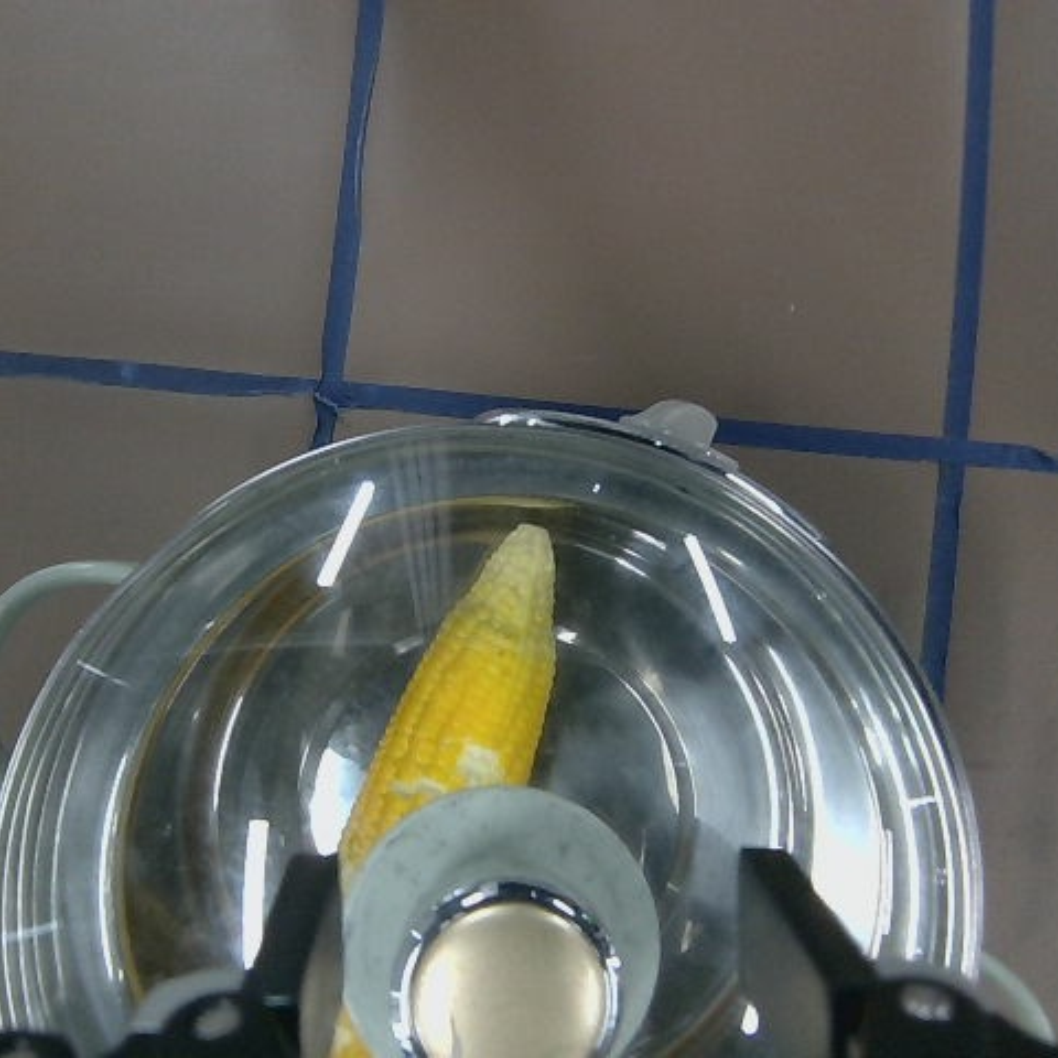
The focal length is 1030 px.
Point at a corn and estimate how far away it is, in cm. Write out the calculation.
Position in the image: (463, 728)
Opposite edges: (406, 689), (534, 753)
Size in pixels = √((534 - 406)² + (753 - 689)²) = 143 px
Real size ≈ 4.3 cm
Distance = focal length × real size / size in pixels = 1030 × 4.3 / 143 = 31.0 cm
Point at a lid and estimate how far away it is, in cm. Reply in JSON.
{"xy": [737, 704], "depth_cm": 34.0}
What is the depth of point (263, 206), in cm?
40.2
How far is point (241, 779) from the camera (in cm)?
33.1
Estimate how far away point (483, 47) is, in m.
0.403
